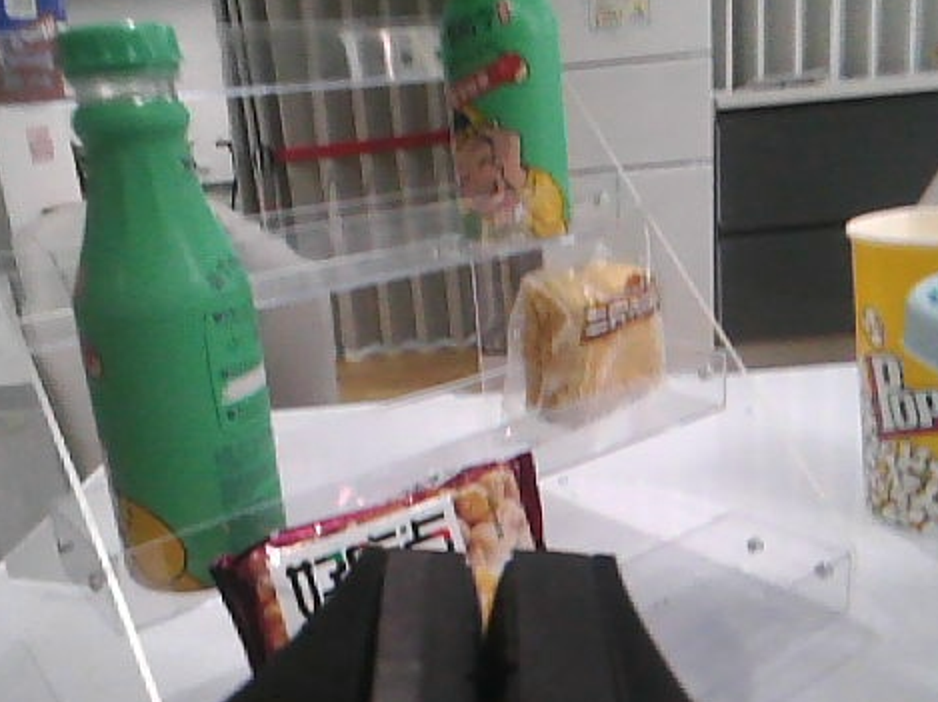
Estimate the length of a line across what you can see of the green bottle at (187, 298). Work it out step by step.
Physical size ≈ 6.2 cm
Endpoints: (77, 319), (248, 287)
Size in pixels = √((248 - 77)² + (319 - 287)²) = 174 px
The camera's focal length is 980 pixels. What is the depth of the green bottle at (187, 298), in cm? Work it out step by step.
Distance = focal length · physical size / size in pixels = 980 · 6.2 / 174 = 34.9 cm
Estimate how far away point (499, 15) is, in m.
0.510
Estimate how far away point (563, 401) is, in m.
0.512
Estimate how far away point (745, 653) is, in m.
0.492
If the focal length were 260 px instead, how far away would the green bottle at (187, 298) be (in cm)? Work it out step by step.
Distance = focal length · physical size / size in pixels = 260 · 6.2 / 174 = 9.3 cm
